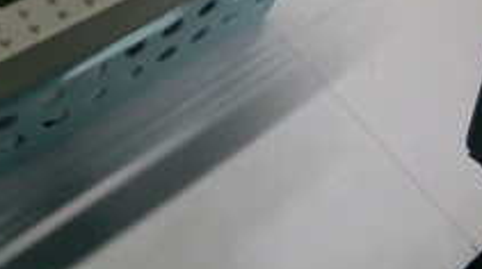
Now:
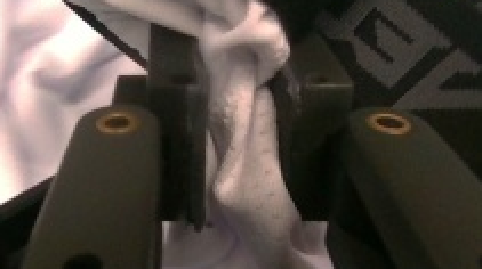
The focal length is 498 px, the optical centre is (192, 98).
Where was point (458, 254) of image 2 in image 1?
on the gripper
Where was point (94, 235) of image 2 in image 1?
on the gripper
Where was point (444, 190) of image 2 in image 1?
on the gripper
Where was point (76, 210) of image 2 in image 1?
on the gripper
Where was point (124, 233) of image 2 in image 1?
on the gripper
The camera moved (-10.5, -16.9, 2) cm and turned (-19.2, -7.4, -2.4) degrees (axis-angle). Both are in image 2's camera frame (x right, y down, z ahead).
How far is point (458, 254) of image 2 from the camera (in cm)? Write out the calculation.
Match in image 1: it moves with the camera, so can't triangulate
Depth ≈ 5.5 cm
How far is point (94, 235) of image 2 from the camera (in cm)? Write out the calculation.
Match in image 1: it moves with the camera, so can't triangulate
Depth ≈ 5.8 cm
